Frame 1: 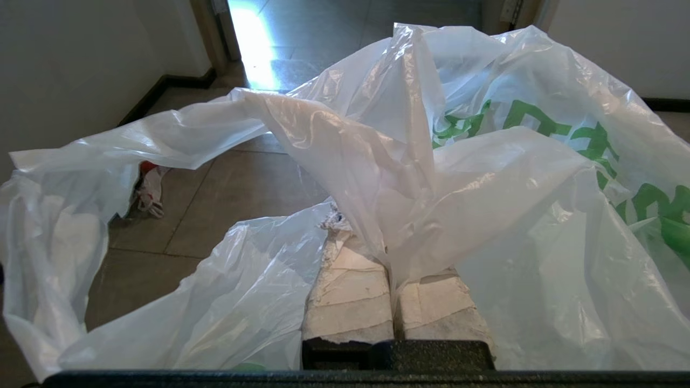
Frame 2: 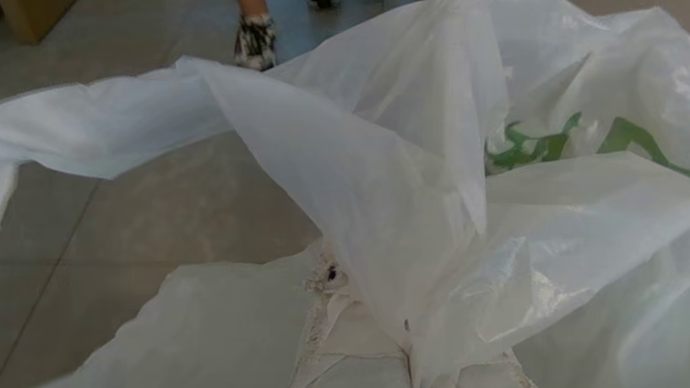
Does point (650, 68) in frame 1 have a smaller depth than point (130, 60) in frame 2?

yes

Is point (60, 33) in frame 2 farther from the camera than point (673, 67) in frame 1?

yes

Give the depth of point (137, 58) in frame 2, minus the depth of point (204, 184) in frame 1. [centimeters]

49.6 cm

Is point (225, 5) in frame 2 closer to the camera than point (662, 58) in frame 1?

no

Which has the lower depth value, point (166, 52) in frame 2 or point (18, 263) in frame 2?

point (18, 263) in frame 2

